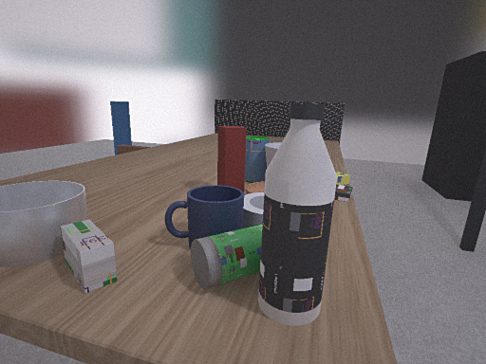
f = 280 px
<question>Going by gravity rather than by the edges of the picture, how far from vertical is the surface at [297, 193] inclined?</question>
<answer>0°</answer>
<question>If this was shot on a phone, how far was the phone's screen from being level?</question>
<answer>75°</answer>
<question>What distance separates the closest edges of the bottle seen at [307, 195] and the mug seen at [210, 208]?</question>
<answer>8.3 cm</answer>
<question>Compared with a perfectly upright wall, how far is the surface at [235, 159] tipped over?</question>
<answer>0°</answer>
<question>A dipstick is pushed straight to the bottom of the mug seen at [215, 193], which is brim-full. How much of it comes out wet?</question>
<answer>7.6 cm</answer>
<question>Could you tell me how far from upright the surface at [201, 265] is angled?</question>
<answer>0°</answer>
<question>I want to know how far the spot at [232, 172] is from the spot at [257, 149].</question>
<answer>15.8 cm</answer>
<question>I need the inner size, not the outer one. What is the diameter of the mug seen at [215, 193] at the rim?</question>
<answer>7.3 cm</answer>
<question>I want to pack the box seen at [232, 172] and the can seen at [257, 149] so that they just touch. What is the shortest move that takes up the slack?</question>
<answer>9.8 cm</answer>
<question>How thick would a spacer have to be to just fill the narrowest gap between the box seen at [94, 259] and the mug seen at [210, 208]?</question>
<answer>8.1 cm</answer>
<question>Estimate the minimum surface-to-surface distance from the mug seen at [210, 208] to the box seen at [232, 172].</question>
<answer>15.2 cm</answer>
